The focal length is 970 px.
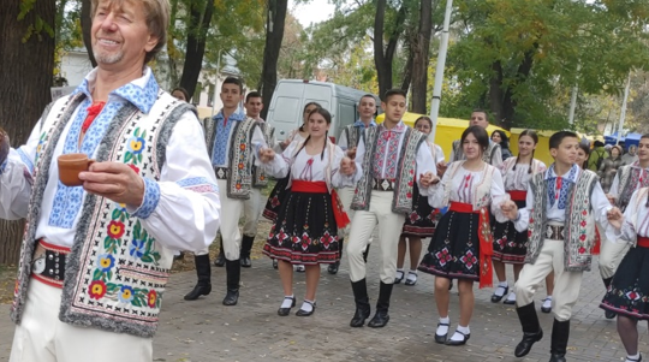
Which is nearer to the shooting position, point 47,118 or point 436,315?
point 47,118

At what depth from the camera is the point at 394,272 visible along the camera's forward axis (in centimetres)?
933

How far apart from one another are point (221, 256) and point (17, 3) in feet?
14.5

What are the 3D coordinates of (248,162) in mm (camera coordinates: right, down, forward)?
(-820, -193, 10376)

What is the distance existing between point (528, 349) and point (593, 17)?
16333 millimetres

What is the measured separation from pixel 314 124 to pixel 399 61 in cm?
2785

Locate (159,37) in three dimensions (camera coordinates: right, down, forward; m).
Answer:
(-0.56, -0.48, 3.25)

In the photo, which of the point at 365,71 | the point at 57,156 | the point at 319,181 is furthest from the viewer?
the point at 365,71

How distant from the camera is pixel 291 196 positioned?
378 inches

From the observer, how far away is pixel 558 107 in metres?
47.8

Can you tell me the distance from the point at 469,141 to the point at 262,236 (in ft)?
27.0

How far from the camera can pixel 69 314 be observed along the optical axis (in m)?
2.96

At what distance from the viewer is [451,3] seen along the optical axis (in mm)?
22976

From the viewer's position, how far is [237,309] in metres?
9.43

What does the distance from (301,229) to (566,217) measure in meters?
2.47

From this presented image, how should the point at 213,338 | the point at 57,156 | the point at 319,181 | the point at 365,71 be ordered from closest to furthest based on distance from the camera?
the point at 57,156
the point at 213,338
the point at 319,181
the point at 365,71

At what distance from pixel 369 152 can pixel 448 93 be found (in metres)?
26.4

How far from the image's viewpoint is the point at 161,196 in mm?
2872

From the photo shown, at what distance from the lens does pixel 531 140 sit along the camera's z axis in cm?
1057

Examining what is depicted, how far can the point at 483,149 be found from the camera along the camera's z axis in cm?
894

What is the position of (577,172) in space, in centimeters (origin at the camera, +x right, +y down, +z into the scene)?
(216, -6, 872)

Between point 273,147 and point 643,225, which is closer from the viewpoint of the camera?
point 643,225

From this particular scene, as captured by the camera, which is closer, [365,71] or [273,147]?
[273,147]
